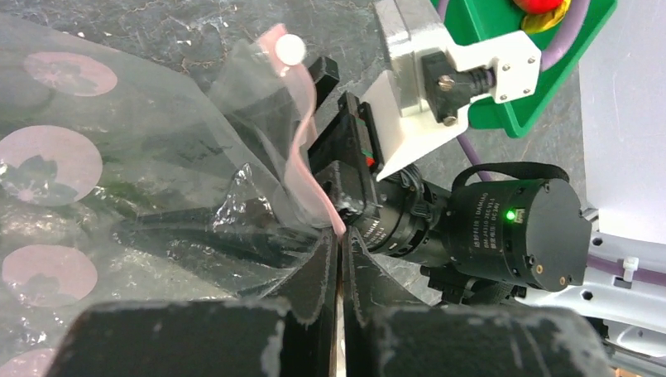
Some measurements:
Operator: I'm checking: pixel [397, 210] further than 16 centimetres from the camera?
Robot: Yes.
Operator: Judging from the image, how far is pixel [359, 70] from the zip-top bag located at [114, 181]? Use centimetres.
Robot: Just about 21.9 centimetres.
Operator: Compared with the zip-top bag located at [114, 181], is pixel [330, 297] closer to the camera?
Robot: Yes.
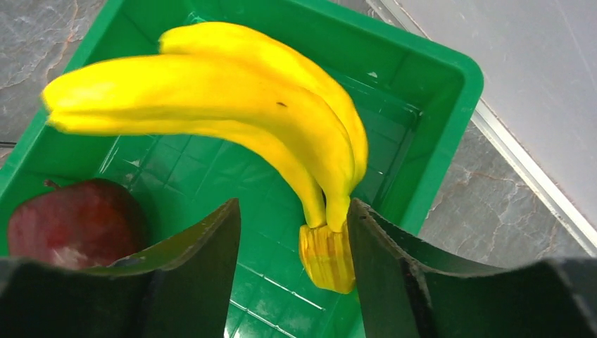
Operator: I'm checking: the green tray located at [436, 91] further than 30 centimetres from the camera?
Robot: No.
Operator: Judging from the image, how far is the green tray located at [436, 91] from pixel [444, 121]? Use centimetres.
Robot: Just about 3.6 centimetres.
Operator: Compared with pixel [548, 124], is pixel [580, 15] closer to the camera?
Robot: Yes.
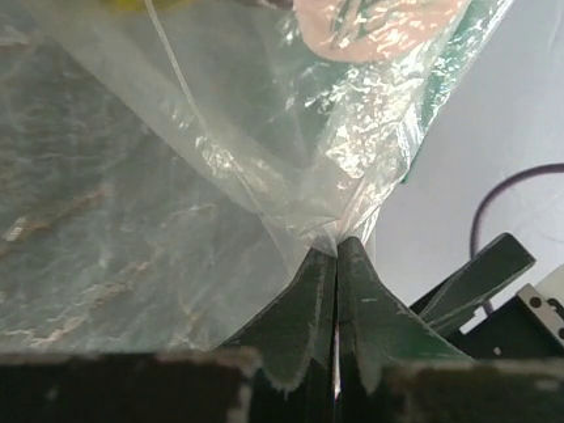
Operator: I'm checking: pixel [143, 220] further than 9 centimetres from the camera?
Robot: Yes.
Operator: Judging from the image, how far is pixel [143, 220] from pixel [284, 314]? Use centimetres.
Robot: Just about 11.1 centimetres.
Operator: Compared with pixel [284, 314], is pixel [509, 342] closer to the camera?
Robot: No.
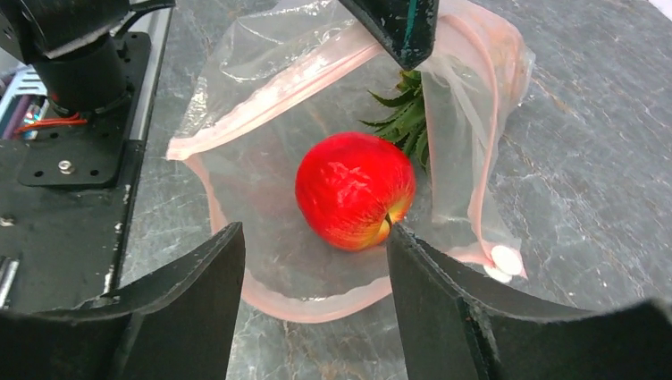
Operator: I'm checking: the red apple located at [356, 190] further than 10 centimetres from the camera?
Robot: Yes.
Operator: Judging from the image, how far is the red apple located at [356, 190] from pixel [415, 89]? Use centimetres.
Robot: Just about 13.5 centimetres.
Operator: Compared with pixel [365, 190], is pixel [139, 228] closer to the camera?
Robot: No.
